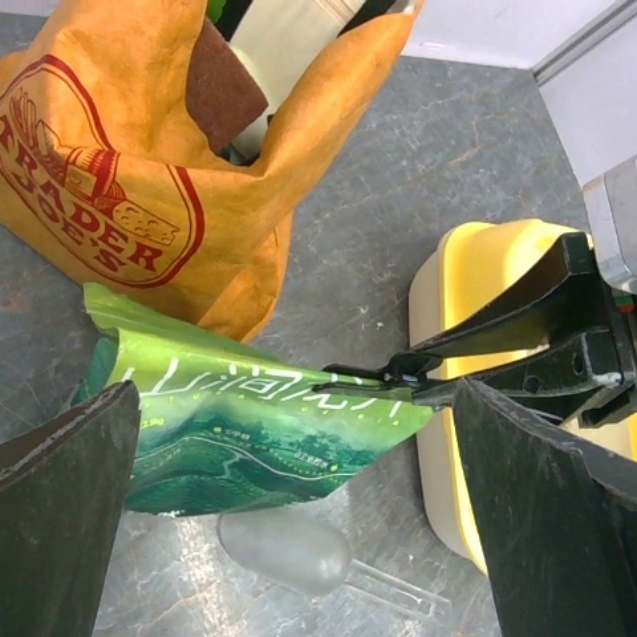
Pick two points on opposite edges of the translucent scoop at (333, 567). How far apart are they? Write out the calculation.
Physical span ≈ 4.7 cm
Endpoints: (322, 595), (345, 540)
Span in the image = sqrt((345 - 322)^2 + (595 - 540)^2) = 60 px
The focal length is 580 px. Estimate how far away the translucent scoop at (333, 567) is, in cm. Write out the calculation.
Depth = focal length * physical span / span in the image = 580 * 4.7 / 60 = 45.4 cm
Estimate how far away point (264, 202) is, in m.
0.337
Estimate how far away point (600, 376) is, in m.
0.227
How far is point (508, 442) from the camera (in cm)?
11.1
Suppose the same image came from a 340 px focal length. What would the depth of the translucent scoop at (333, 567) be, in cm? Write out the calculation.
Depth = focal length * physical span / span in the image = 340 * 4.7 / 60 = 26.6 cm
